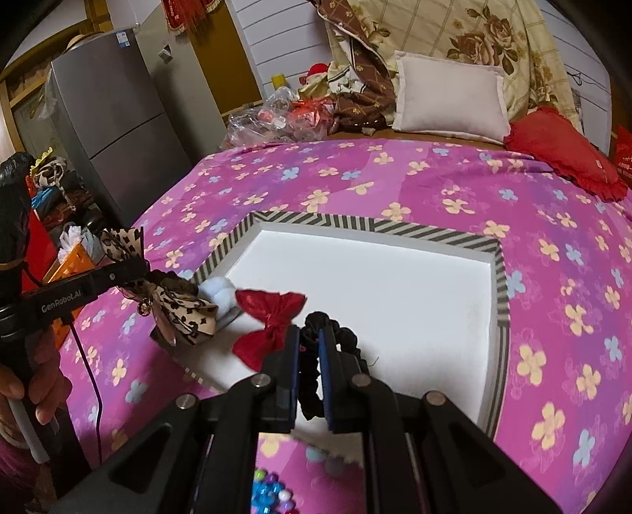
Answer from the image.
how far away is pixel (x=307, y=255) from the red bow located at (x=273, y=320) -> 0.107 m.
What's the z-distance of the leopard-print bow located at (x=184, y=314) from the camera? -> 0.172 m.
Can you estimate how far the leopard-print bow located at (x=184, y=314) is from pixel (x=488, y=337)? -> 0.261 m.
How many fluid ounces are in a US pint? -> There are 16 US fluid ounces in a US pint.
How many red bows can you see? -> Just one
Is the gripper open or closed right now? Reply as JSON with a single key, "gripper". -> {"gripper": "closed"}
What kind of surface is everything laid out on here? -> Things are laid out on a bed covered with a purple, flower-patterned sheet.
